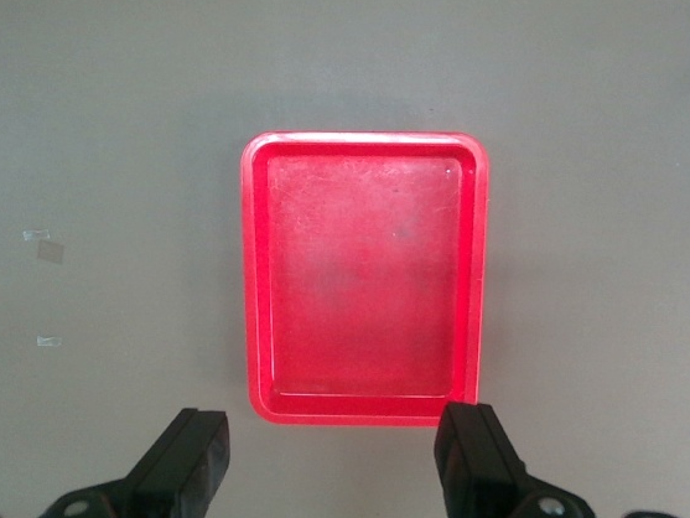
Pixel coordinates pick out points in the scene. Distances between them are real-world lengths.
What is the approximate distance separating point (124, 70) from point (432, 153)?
353 millimetres

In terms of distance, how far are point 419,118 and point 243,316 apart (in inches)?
12.04

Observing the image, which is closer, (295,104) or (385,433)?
(295,104)

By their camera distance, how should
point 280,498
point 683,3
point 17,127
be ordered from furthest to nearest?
point 280,498 → point 17,127 → point 683,3

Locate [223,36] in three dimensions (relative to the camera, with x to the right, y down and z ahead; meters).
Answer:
(-0.131, -0.242, 0.526)

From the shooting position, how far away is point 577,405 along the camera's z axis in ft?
1.850

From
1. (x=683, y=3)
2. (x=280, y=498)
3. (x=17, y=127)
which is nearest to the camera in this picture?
(x=683, y=3)

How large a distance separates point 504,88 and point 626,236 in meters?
0.216

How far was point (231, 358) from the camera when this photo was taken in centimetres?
58.6

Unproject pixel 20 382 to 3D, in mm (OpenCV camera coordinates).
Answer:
(-405, 154, 611)

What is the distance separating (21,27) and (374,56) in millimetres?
389

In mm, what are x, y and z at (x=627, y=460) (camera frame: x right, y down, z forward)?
(350, 250, 571)

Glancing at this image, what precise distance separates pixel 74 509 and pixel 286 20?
20.09 inches

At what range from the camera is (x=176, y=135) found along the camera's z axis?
1.796ft

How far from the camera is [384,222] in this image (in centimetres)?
54.4

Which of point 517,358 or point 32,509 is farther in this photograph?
point 32,509

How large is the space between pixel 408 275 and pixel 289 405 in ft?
0.687

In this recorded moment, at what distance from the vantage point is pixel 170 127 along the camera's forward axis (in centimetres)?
54.6

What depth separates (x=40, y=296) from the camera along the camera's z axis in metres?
0.591

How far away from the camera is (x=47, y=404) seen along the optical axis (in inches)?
24.18

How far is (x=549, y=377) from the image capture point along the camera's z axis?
56.1cm

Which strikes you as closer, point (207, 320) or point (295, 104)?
point (295, 104)

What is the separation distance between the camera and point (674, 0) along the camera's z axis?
1.592 ft
